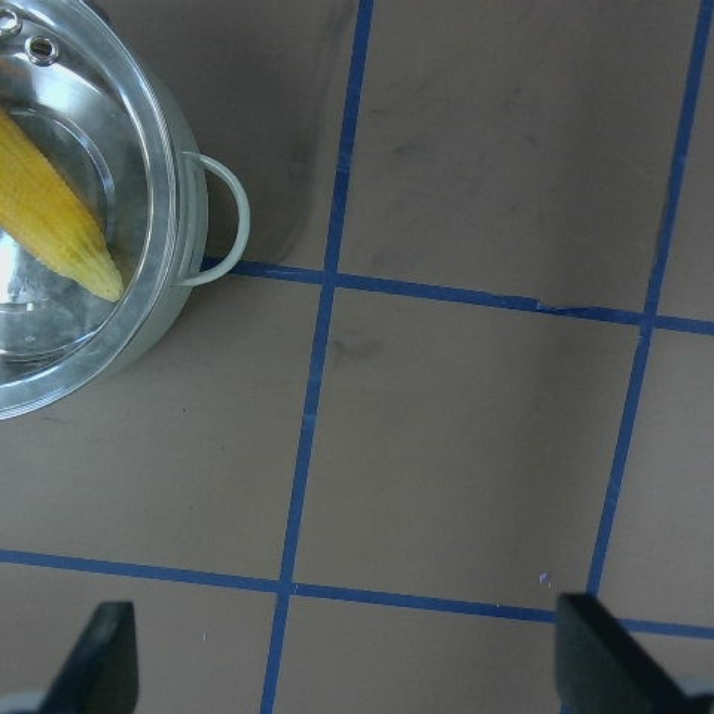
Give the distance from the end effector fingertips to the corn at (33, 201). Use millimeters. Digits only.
320
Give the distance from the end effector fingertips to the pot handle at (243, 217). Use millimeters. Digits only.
251
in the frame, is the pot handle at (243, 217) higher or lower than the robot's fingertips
higher
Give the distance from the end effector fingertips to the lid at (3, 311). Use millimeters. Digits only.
330
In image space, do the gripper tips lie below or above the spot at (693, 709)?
above
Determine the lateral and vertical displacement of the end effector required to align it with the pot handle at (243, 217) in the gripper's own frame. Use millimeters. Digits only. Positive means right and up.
-37, 113
